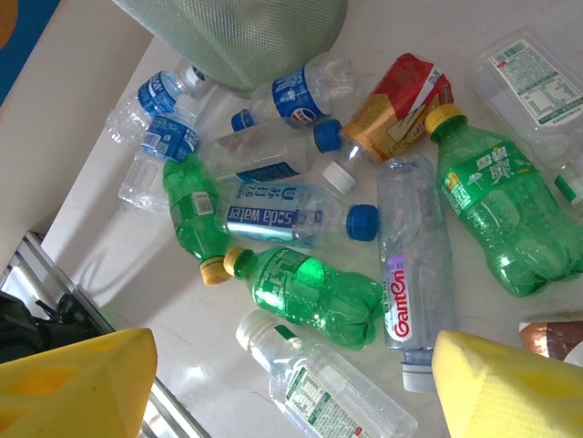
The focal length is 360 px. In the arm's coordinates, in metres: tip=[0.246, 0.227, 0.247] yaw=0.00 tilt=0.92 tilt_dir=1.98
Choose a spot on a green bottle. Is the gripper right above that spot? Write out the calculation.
Green bottle: pixel (314, 292)
Going straight down, the gripper lands at: (416, 349)
Error right in the picture ≈ -0.075 m
Error up in the picture ≈ 0.044 m
Picture right, in the arm's axes = (cos(yaw), sin(yaw)) = (cos(0.00), sin(0.00)) = (1.000, 0.000)
Picture up, in the arm's axes = (-sin(yaw), cos(yaw)) = (0.000, 1.000)
Move = error right × picture right + error up × picture up = -0.075 × (1.000, 0.000) + 0.044 × (0.000, 1.000) = (-0.075, 0.044) m
Target = tip + move = (0.246, 0.227) + (-0.075, 0.044) = (0.171, 0.271) m
Distance to move = √((-0.075)² + 0.044²) = 0.087 m
Lined up (within 0.02 m)? 0.087 ≥ 0.02, so no
